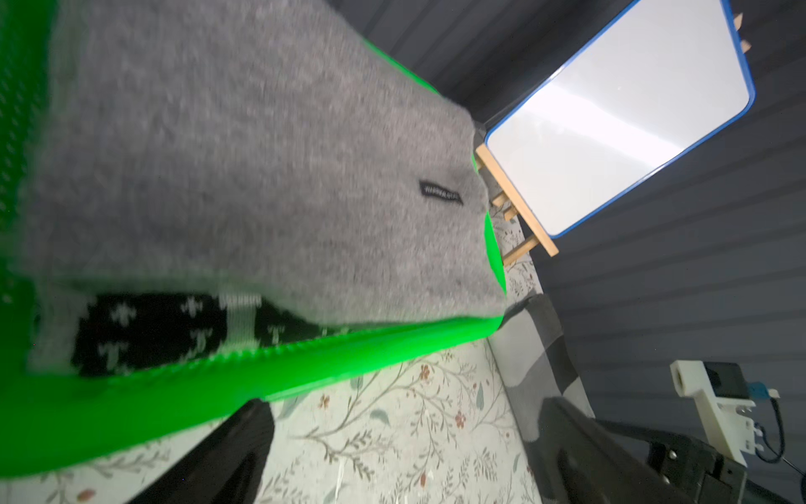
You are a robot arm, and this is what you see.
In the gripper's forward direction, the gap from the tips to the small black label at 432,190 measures 189 millimetres.
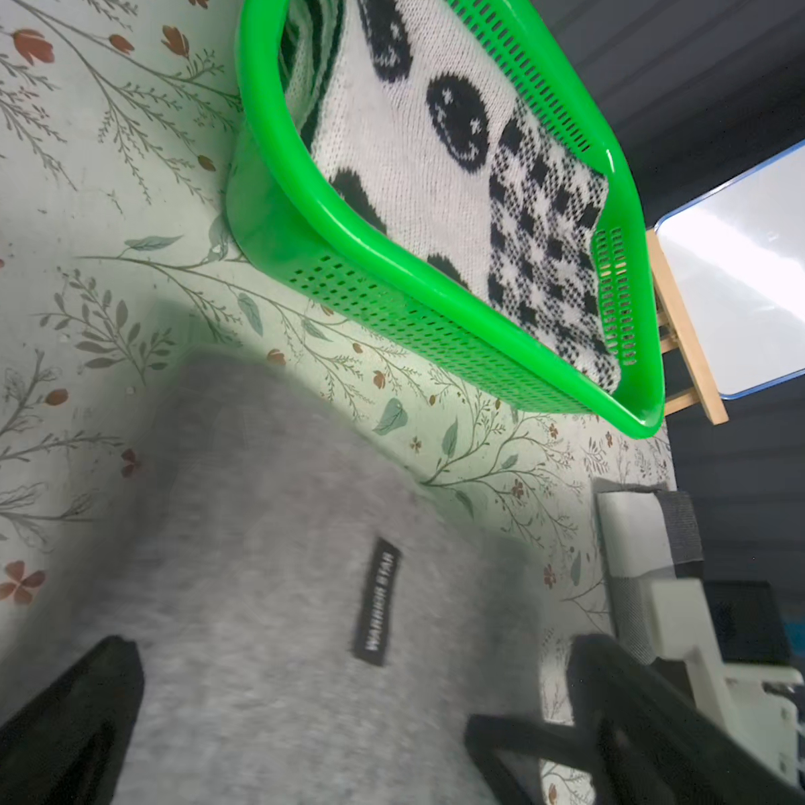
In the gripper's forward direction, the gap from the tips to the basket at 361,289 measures 164 millimetres.
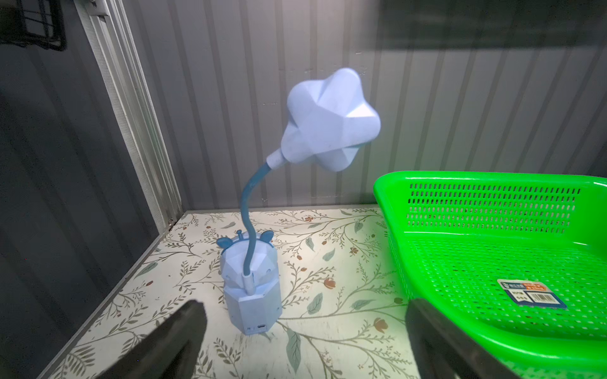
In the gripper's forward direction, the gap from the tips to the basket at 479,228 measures 218 millimetres.
